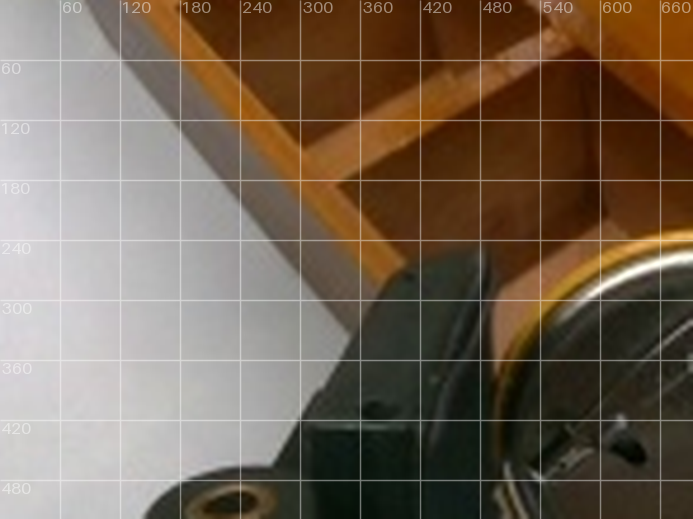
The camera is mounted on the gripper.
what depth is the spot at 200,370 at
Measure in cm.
approximately 24 centimeters

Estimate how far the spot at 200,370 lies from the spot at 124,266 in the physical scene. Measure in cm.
approximately 4 centimeters

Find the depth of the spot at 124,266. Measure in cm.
approximately 26 centimeters

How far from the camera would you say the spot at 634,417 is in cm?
approximately 9 centimeters

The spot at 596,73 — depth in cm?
approximately 20 centimeters

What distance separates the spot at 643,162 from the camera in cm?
approximately 20 centimeters

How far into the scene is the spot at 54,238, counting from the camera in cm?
approximately 27 centimeters

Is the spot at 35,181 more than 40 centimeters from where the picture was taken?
nope

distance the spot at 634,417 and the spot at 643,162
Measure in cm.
approximately 12 centimeters

